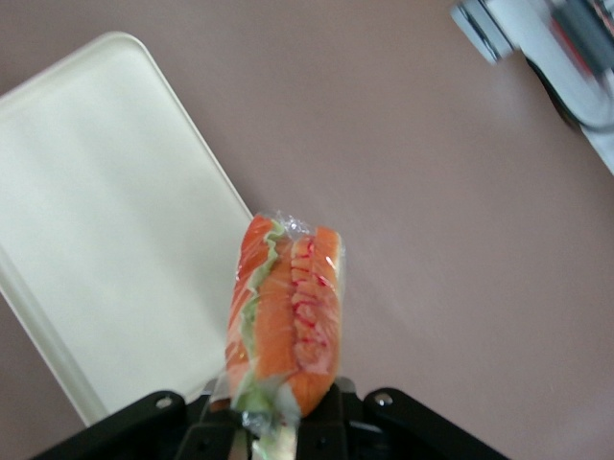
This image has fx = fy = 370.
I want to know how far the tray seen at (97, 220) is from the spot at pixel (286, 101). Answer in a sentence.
I get 245mm.
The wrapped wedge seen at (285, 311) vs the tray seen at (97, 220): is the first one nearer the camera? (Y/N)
Y
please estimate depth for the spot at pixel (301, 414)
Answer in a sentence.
It's 105mm away.
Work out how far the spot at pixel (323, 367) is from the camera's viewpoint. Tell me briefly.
116mm, roughly.
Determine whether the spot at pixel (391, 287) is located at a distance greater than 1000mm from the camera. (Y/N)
N
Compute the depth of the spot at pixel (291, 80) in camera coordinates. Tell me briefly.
411mm from the camera.
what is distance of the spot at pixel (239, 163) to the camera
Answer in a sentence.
It's 408mm away.
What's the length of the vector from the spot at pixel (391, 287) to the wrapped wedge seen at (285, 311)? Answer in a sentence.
My estimate is 295mm.
